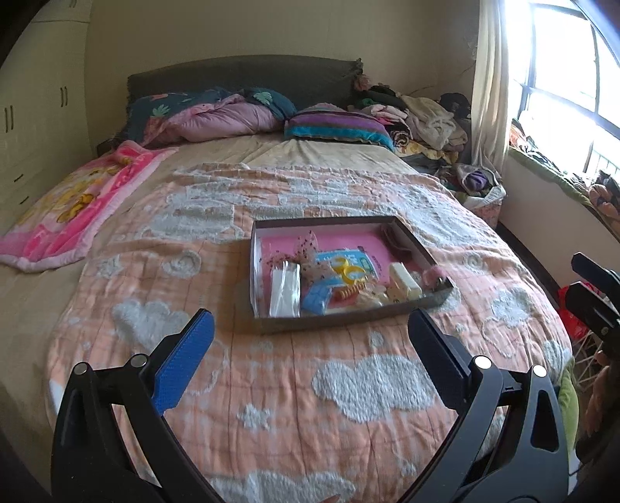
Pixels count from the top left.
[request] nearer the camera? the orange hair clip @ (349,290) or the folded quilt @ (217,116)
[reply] orange hair clip
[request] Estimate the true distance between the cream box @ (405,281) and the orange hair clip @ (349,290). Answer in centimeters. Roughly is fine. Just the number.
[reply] 8
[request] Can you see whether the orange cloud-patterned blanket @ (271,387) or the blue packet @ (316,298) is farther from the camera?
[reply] blue packet
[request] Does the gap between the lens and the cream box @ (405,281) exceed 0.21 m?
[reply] yes
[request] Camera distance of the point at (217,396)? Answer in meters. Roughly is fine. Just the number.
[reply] 0.21
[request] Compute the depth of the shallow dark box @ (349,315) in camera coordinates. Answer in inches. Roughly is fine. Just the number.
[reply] 11
